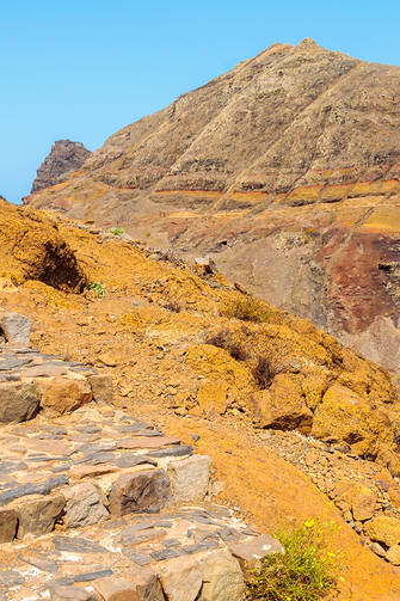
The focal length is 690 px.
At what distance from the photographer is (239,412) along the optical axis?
21.6 ft

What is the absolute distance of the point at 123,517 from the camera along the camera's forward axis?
430 centimetres

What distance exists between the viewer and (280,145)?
46559 millimetres

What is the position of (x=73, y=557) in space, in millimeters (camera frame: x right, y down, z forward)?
(-699, 1416, 3708)

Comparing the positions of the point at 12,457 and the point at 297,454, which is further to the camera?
the point at 297,454

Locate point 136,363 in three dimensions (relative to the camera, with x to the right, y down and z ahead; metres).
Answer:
(-0.62, 0.62, 6.72)

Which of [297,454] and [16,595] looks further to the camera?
[297,454]

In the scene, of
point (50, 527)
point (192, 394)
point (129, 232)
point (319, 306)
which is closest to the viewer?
point (50, 527)

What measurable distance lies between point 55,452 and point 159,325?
350cm

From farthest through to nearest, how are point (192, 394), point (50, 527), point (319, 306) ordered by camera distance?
point (319, 306), point (192, 394), point (50, 527)

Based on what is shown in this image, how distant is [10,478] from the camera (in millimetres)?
4111

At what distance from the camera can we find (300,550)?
13.8 ft

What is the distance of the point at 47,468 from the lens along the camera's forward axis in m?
4.29

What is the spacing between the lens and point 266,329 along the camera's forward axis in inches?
346

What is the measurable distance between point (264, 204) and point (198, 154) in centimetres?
897

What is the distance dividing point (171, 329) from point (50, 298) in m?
1.44

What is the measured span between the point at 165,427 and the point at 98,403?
581 millimetres

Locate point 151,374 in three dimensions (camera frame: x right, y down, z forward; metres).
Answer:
(-0.47, 0.71, 6.60)

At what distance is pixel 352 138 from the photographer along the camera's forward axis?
143 feet

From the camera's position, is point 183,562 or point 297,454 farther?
point 297,454

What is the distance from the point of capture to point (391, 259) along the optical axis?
114ft

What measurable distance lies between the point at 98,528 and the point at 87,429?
3.52 ft

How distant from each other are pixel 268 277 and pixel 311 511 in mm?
30752
